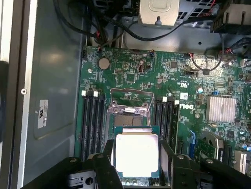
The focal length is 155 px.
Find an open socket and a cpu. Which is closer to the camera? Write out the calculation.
Open socket: at (130, 118), depth: about 26.7 cm
Cpu: at (136, 151), depth: about 13.4 cm
Comparison: 13.4 < 26.7
Answer: cpu
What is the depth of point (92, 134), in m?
0.275
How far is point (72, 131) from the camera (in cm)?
26.5
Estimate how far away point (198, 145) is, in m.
0.244
